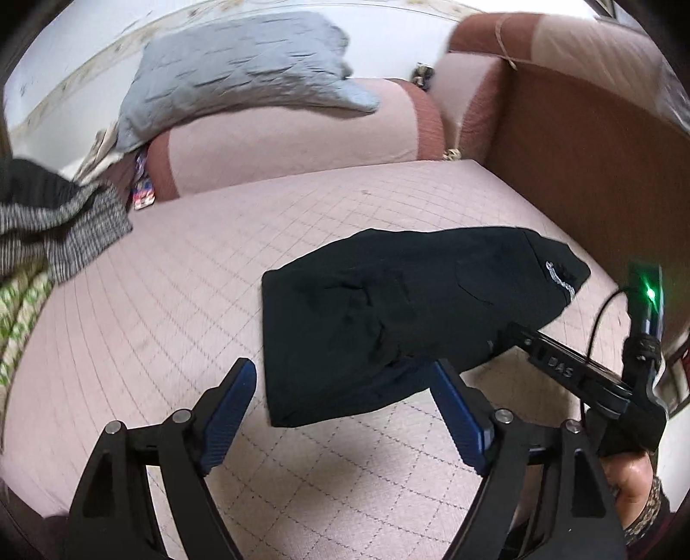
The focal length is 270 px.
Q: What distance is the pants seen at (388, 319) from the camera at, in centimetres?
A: 26.4
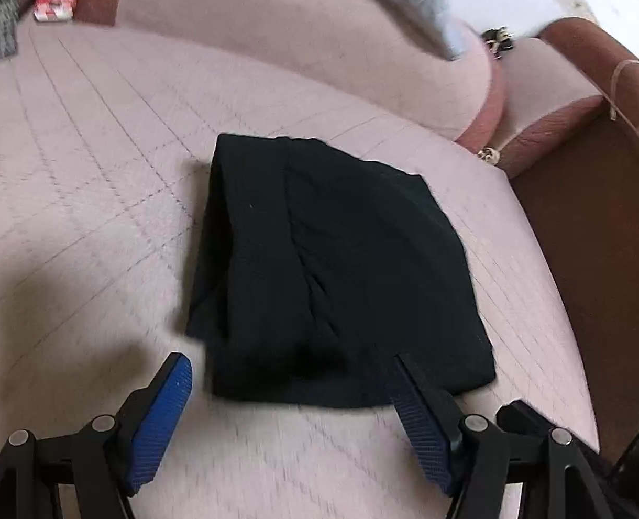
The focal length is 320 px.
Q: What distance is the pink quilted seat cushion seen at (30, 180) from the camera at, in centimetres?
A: 14.5
